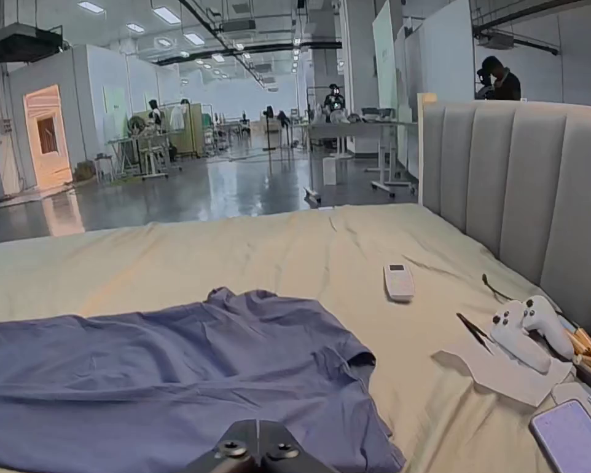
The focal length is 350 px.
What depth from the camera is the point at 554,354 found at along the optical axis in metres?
0.414

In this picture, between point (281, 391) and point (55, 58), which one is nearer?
point (281, 391)

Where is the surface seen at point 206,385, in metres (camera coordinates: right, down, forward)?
(-0.110, 0.186, 0.400)

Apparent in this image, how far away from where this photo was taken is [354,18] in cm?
524.7

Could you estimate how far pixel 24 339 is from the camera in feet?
1.561

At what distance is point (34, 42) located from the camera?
489.9 cm

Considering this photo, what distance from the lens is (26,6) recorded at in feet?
15.198

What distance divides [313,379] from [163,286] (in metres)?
0.404

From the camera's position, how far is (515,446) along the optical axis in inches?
11.31

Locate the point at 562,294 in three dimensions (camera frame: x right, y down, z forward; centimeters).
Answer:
(48.3, 8.7, 50.7)

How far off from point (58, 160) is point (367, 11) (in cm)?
671.8

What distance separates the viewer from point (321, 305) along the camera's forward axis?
56.7 cm

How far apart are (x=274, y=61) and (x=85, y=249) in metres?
6.784

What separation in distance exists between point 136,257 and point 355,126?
2.835 m

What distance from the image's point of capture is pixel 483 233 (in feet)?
2.557

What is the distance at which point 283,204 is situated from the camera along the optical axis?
3.372 m

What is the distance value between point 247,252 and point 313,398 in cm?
50.1

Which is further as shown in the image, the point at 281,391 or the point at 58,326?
the point at 58,326

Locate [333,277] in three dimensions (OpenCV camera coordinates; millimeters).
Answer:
(76, 80, 691)

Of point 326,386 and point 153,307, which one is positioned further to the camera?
point 153,307

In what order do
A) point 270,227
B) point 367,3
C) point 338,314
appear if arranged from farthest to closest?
point 367,3 → point 270,227 → point 338,314

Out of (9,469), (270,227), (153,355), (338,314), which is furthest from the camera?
(270,227)

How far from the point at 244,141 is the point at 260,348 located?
6672 mm
